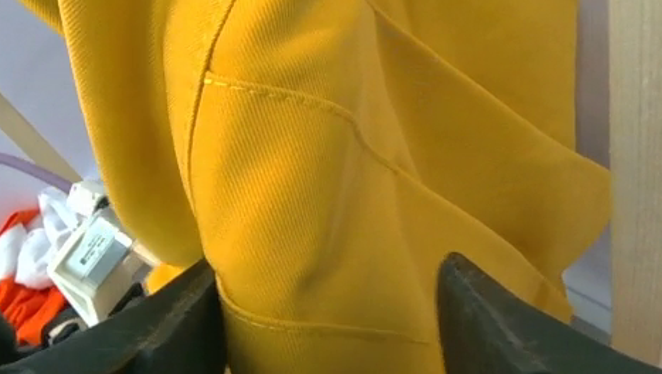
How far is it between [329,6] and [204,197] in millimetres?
42

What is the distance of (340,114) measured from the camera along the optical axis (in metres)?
0.113

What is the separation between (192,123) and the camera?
11.3cm

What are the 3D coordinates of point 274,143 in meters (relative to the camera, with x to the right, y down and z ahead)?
(-0.010, -0.008, 0.110)

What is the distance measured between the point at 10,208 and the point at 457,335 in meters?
0.797

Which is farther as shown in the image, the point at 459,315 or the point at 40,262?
the point at 40,262

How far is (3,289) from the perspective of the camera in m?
0.737

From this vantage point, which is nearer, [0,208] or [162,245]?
[162,245]

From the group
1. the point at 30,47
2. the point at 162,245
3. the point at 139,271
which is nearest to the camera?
the point at 162,245

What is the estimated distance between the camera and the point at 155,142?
137 millimetres

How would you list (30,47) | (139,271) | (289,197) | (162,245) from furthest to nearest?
(30,47) > (139,271) > (162,245) > (289,197)

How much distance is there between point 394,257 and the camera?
12.6cm

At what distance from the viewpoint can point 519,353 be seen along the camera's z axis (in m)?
0.084

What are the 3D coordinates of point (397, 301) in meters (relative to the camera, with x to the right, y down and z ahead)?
(0.014, 0.023, 0.124)

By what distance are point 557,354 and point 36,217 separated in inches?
32.45

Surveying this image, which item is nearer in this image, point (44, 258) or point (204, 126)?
point (204, 126)

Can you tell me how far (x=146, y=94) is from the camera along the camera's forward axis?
130 mm

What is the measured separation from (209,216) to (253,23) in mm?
36

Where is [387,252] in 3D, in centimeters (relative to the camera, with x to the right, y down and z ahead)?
(1.2, 1.3, 12.4)

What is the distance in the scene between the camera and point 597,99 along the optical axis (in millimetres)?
373

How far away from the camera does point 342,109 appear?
0.113m

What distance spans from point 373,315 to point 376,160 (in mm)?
31

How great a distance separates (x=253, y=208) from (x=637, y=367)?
6.7 centimetres
